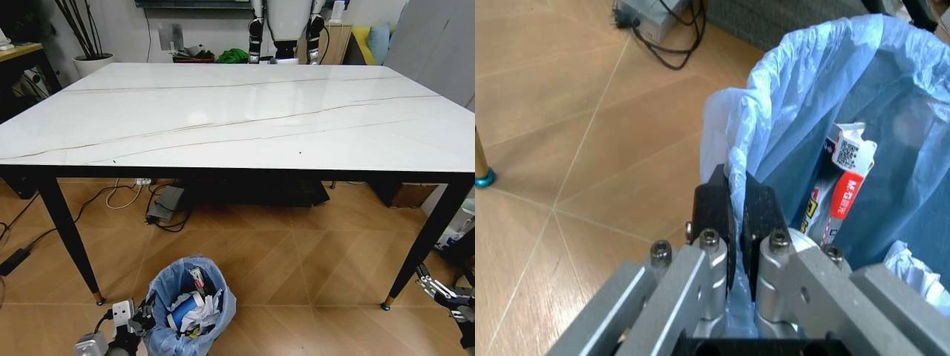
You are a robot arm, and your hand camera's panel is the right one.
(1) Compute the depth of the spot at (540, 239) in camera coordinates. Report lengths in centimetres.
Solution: Depth: 41.3 cm.
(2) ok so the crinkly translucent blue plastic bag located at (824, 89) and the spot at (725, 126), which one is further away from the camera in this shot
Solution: I'd go with the crinkly translucent blue plastic bag located at (824, 89).
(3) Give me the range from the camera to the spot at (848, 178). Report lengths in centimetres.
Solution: Around 18.4 cm.
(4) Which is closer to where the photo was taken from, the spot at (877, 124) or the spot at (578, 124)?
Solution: the spot at (877, 124)
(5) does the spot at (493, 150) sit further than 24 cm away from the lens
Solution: Yes
